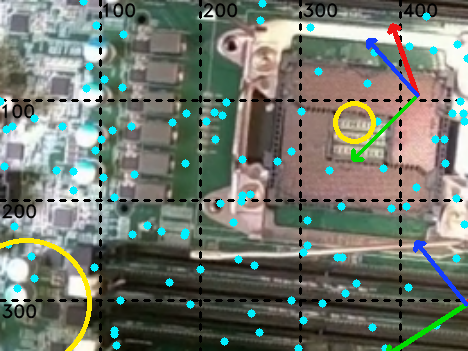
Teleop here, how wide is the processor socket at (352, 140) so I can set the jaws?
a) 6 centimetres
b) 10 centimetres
a)
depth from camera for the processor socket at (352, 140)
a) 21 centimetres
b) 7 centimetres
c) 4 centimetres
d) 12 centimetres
a)
